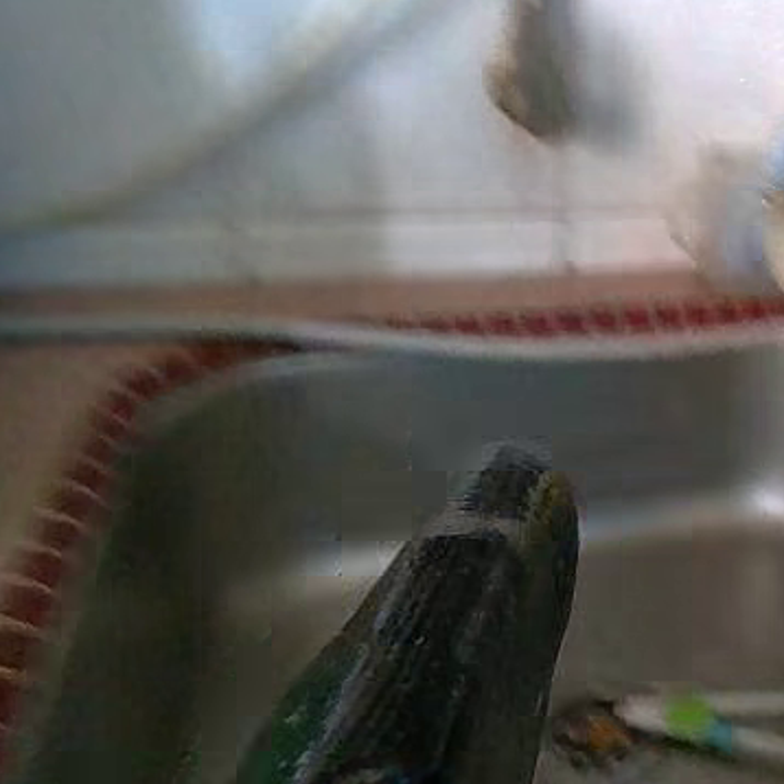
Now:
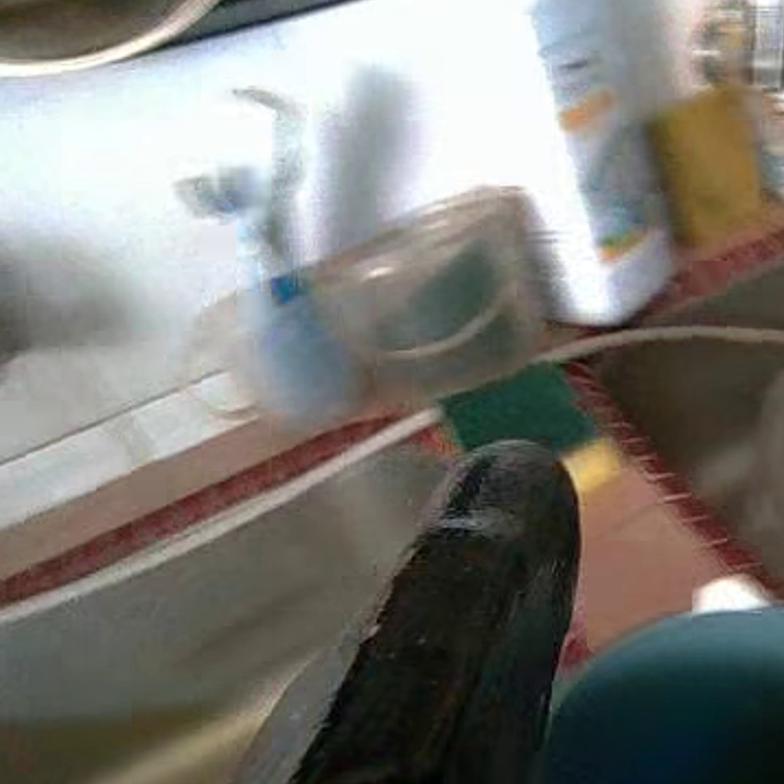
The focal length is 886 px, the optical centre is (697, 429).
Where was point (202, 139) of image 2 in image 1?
[777, 4]
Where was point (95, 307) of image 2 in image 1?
[612, 112]
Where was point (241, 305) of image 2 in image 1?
[754, 158]
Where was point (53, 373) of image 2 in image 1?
[549, 150]
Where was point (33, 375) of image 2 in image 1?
[534, 145]
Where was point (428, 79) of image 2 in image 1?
out of view
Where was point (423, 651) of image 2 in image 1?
on the gripper
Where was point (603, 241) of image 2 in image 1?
out of view
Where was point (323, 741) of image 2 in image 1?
on the gripper
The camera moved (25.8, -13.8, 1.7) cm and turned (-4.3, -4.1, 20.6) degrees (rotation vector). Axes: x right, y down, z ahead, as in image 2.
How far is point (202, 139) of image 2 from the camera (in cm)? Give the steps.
In image 1: (777, 4)
Lens distortion: small
With the camera's turn undone = (777, 4) rotated by (4.3, 4.1, -20.6) degrees = (670, -94)
Disparity in x = 670 - 202 = 468 px
Pixels from centre = 670 - 697 = -27 px
Depth = (focal length * move right - pixels from centre * move ahead) / disparity = (886 * 25.8 - (-27) * 1.7) / 468 = (22858.8 - (-45.9)) / 468 = 22904.7 / 468 = 48.9 cm
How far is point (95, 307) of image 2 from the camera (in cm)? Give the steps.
In image 1: (612, 112)
Lens distortion: small
With the camera's turn undone = (612, 112) rotated by (4.3, 4.1, -20.6) degrees = (553, 80)
Disparity in x = 553 - 95 = 458 px
Pixels from centre = 553 - 697 = -144 px
Depth = (focal length * move right - pixels from centre * move ahead) / disparity = (886 * 25.8 - (-144) * 1.7) / 458 = (22858.8 - (-244.8)) / 458 = 23103.6 / 458 = 50.4 cm
